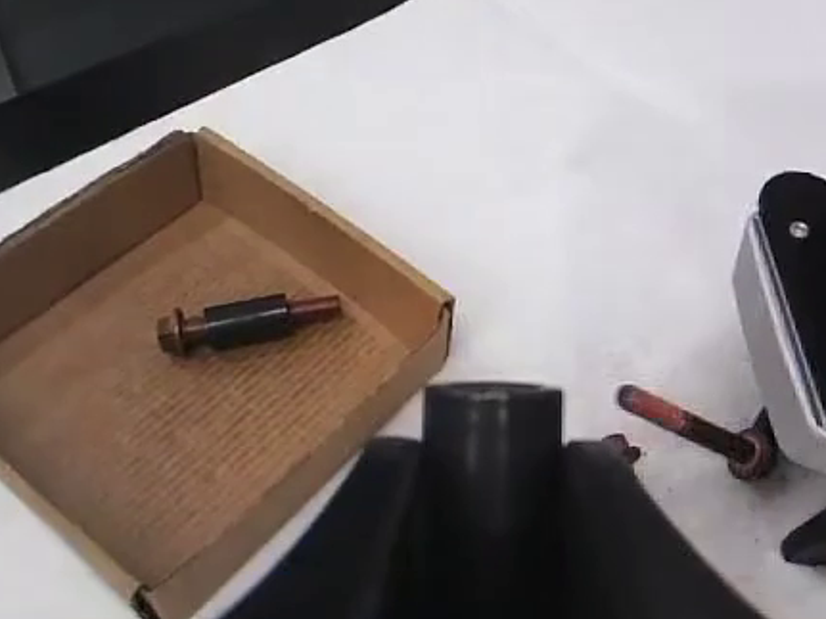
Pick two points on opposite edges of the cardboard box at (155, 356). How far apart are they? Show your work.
Real span ≈ 15.6 cm
Edge pixels: (18, 494), (314, 197)
Span in pixels = sqrt((314 - 18)^2 + (494 - 197)^2) = 419 px
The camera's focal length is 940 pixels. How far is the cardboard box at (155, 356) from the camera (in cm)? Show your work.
Depth = focal length * real span / span in pixels = 940 * 15.6 / 419 = 35.0 cm
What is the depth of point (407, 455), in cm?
10.8
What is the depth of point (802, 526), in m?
0.330
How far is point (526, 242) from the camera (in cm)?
43.7
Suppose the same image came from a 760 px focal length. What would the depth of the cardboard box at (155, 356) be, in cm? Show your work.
Depth = focal length * real span / span in pixels = 760 * 15.6 / 419 = 28.3 cm
